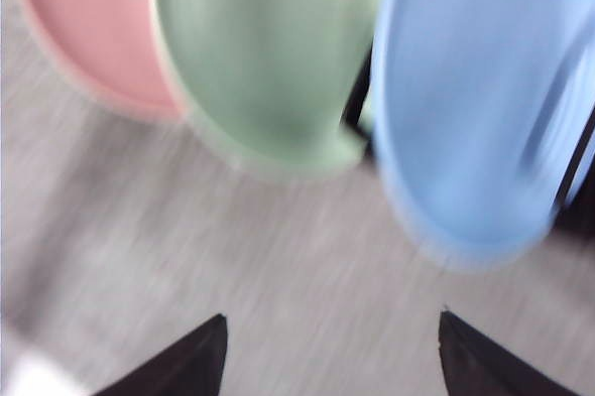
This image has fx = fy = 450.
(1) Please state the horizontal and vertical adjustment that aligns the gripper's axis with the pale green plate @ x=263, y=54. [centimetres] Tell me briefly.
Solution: Shift 4.8 cm to the left and 6.4 cm up.
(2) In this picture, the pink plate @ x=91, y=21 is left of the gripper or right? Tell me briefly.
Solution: Pretty sure it's left.
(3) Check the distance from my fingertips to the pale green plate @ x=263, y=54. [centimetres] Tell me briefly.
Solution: About 25.1 cm straight-line.
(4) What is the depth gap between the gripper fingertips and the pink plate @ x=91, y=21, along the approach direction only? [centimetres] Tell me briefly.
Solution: Looks like 27.1 cm.
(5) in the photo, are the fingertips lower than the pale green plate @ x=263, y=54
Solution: Yes.
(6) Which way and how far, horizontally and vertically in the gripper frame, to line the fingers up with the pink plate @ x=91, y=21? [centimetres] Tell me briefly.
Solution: You'd move 18.1 cm to the left and 8.7 cm up.
